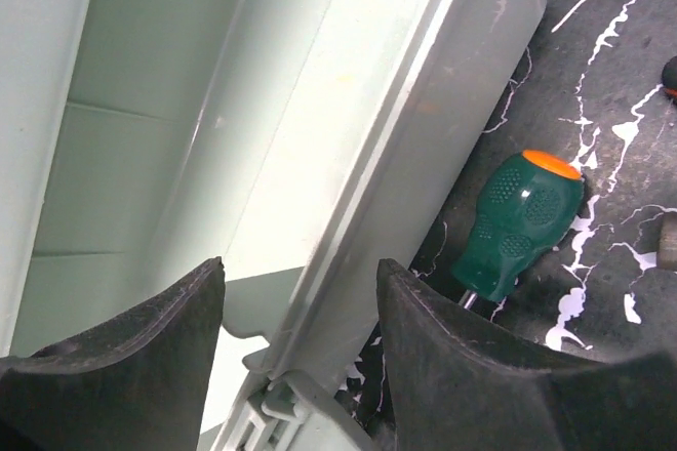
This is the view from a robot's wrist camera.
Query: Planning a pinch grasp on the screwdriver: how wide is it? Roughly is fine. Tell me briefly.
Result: 3 centimeters or so.
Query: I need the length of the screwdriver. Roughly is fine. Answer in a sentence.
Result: It's about 6 centimeters long.
